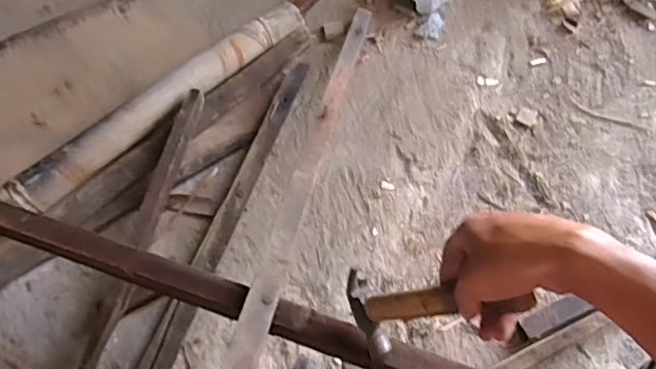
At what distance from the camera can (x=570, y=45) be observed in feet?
3.40

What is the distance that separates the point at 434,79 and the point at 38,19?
0.77 metres

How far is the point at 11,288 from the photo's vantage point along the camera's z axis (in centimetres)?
82.4

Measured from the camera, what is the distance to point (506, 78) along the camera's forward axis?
3.282 ft

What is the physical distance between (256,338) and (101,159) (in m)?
0.44

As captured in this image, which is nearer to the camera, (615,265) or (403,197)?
(615,265)

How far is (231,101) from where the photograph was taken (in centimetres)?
94.6

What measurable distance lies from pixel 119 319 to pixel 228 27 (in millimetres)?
579

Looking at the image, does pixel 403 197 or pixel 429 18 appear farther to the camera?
pixel 429 18

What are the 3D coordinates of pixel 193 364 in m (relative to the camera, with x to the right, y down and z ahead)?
(-0.173, 0.233, 0.768)

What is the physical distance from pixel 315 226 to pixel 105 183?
32.3 centimetres

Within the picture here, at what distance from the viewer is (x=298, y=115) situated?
94.6 centimetres

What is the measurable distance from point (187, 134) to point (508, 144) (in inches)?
21.23

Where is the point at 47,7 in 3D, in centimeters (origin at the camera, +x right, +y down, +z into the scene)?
(-54.8, -35.2, 109.9)

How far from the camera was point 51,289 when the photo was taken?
0.82 meters

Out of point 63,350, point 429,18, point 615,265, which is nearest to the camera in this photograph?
point 615,265

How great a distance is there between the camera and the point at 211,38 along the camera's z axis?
41.88 inches

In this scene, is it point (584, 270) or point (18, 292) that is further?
point (18, 292)

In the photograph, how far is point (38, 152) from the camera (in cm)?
92.9

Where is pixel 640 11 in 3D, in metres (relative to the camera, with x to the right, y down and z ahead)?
(0.659, -0.364, 1.076)

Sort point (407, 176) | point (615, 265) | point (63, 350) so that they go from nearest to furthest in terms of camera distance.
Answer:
point (615, 265)
point (63, 350)
point (407, 176)

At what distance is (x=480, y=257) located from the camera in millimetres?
385

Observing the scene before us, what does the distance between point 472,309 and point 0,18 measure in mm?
1091
